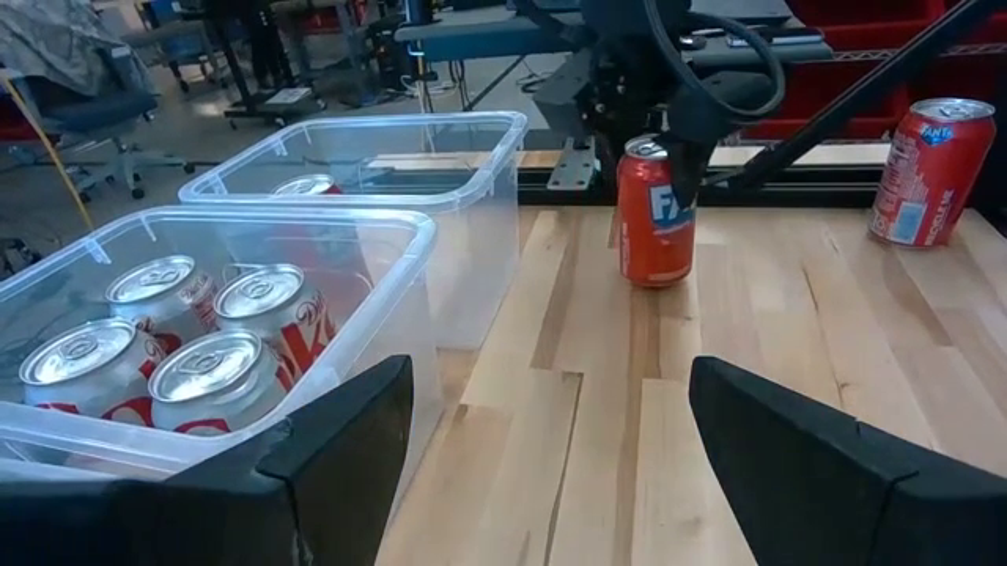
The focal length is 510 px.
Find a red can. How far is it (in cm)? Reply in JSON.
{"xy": [658, 219], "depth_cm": 41.3}
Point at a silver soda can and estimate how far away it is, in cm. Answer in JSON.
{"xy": [222, 379], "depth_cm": 24.8}
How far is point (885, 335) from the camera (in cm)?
38.6
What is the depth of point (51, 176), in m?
3.83
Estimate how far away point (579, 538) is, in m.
0.29
